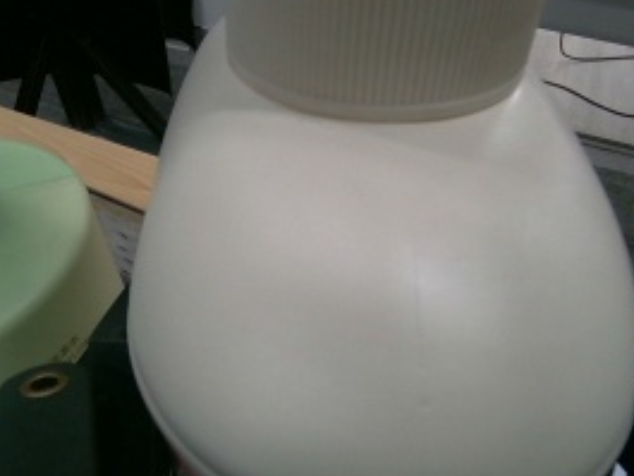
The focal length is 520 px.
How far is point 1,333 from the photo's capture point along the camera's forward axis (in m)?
0.104

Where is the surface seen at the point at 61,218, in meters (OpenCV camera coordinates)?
(-0.061, -0.005, 0.121)

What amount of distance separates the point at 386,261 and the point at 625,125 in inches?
69.58

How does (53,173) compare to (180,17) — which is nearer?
(53,173)

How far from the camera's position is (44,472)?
58 mm

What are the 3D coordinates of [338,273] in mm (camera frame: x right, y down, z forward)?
(2, 4, 61)

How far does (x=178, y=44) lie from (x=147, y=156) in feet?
4.704

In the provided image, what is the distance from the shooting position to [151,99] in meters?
1.540

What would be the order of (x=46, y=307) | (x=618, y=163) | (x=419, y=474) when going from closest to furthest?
(x=419, y=474) < (x=46, y=307) < (x=618, y=163)

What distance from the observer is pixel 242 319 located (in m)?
0.062

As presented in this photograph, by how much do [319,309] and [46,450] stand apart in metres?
0.038

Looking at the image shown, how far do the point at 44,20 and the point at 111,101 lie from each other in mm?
398

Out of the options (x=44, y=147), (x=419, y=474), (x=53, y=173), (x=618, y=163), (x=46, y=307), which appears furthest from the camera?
(x=618, y=163)

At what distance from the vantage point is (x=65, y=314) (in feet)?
0.386

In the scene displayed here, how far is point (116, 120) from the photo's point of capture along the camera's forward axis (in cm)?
150.8

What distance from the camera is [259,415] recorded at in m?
0.059

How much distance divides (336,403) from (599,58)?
6.839 ft

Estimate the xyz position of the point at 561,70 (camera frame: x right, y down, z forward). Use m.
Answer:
(0.795, -0.547, 1.751)

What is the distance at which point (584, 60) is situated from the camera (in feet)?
5.882

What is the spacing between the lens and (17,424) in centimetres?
6.5

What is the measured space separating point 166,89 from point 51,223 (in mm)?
1378

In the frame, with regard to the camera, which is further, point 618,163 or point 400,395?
point 618,163
